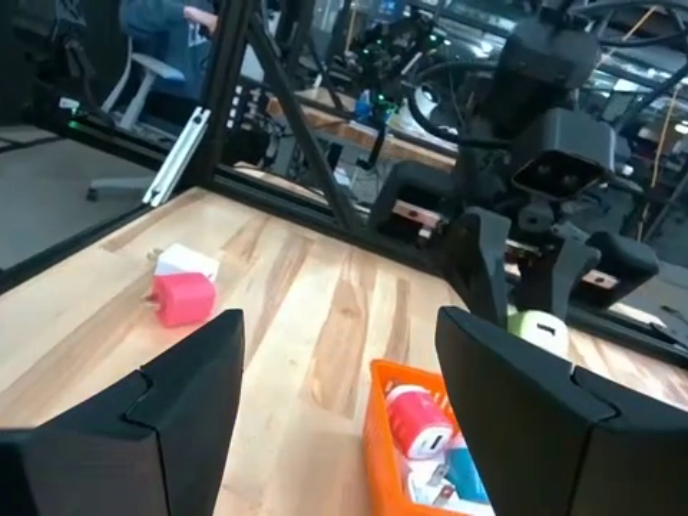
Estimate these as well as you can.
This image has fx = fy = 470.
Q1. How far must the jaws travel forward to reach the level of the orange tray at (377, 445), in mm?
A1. about 120 mm

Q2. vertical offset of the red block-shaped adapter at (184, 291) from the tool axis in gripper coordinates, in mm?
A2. 102 mm down

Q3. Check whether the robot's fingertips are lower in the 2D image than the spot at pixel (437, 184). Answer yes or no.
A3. yes

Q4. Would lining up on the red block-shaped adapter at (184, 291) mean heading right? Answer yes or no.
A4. no

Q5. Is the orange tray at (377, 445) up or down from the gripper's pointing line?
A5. down

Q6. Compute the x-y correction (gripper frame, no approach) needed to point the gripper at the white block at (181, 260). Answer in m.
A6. 0.125 m left; 0.099 m down

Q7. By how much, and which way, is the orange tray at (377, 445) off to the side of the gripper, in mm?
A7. 30 mm right

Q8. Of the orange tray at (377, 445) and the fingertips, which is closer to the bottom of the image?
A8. the orange tray at (377, 445)

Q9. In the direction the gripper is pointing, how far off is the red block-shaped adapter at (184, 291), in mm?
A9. about 238 mm

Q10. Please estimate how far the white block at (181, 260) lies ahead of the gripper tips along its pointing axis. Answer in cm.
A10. about 29.7 cm

